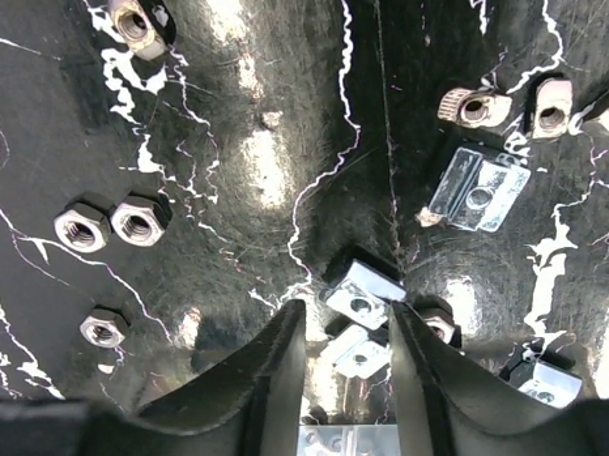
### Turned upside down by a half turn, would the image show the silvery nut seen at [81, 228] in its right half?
yes

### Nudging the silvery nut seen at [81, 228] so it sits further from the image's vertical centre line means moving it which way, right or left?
left

